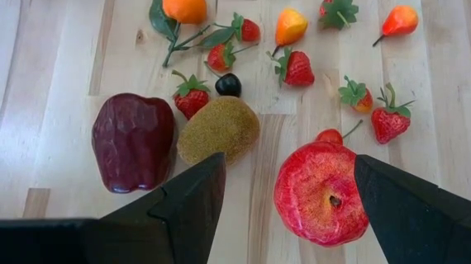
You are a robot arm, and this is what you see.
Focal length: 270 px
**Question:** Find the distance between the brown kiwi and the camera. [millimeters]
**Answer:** About 212mm.

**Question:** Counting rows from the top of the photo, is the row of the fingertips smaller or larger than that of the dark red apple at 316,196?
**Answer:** Smaller.

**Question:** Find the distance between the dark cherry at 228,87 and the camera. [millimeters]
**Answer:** About 254mm.

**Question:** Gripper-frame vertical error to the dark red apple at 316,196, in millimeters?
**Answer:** 58mm down.

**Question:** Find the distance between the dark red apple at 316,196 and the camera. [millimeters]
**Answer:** About 184mm.

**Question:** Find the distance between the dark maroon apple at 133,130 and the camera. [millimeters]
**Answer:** About 208mm.

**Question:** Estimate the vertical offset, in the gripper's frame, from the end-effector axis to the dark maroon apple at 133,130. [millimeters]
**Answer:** 25mm down.

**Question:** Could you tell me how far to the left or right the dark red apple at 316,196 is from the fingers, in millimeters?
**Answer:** 24mm to the right.

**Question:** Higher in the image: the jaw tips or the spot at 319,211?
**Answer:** The jaw tips.

